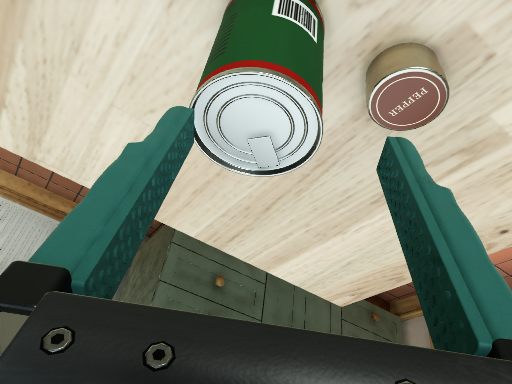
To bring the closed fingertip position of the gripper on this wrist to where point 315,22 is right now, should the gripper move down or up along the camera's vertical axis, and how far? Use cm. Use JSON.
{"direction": "up", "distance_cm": 8.6}

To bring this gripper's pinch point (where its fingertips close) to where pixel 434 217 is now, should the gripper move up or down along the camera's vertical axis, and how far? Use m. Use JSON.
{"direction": "down", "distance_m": 0.030}

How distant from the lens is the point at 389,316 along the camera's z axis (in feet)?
7.788

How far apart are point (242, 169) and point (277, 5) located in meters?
0.101

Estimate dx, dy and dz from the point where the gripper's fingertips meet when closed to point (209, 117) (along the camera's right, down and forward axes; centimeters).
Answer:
(-4.0, -1.9, 4.9)

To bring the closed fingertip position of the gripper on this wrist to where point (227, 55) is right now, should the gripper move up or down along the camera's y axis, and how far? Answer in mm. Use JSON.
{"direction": "up", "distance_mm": 49}

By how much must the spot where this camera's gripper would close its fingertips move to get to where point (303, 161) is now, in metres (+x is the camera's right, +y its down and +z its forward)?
(0.015, 0.005, 0.062)

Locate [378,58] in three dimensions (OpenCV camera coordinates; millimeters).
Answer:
(90, -98, 283)

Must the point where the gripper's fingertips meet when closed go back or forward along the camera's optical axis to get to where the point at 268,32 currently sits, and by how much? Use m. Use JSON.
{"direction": "forward", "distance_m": 0.044}

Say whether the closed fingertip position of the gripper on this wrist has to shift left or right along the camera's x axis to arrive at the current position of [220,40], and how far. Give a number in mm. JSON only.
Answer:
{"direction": "left", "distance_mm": 34}

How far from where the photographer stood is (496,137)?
33.1cm

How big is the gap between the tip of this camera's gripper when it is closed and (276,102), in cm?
4.2

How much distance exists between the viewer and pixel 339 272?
541 mm

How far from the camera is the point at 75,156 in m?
0.418

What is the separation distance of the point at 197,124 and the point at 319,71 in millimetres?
77

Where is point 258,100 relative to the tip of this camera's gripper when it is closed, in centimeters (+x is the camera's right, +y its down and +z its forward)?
(-1.2, -2.5, 3.6)

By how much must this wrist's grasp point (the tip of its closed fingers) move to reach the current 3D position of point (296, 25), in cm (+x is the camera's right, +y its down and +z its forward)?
(1.0, -7.4, 5.8)

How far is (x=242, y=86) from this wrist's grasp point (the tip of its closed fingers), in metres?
0.048

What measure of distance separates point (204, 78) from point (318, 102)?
0.062 metres

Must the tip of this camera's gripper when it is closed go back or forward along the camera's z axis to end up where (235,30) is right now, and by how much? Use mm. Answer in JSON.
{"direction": "forward", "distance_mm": 53}
